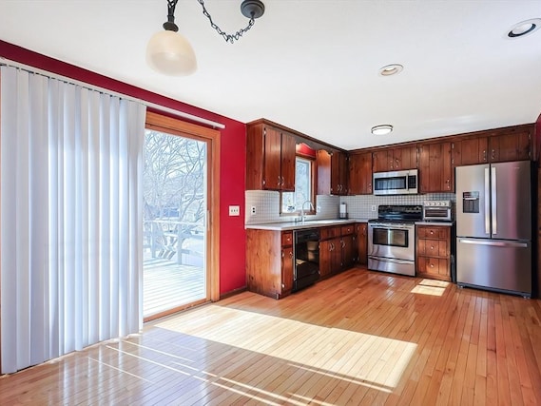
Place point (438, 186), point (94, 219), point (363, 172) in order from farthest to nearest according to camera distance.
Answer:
point (363, 172)
point (438, 186)
point (94, 219)

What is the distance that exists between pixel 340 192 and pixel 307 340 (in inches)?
142

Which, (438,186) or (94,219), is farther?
(438,186)

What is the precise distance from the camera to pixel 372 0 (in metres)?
1.58

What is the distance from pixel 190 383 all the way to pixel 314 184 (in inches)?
165

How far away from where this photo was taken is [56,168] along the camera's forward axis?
2.25 m

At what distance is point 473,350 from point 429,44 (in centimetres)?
247

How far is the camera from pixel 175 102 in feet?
10.4

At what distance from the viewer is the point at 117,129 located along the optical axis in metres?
2.61

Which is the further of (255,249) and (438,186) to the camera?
(438,186)

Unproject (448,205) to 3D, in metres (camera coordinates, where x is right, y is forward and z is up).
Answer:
(2.94, 4.67, -0.05)

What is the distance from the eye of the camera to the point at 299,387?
1.92 metres

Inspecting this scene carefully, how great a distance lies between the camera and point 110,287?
8.41 ft

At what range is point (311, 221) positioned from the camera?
5.29 meters

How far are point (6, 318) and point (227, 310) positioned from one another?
1.94 m

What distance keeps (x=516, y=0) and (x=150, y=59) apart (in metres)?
1.99

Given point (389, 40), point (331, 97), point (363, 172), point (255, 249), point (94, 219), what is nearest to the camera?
point (389, 40)

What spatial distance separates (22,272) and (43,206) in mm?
492

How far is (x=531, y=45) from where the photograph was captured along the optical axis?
6.59 feet

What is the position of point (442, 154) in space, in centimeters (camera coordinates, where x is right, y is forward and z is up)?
(294, 482, 83)

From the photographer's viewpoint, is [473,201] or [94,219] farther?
[473,201]

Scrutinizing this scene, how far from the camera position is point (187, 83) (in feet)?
8.86

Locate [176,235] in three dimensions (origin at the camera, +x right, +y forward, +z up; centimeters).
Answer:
(-112, 339, -38)
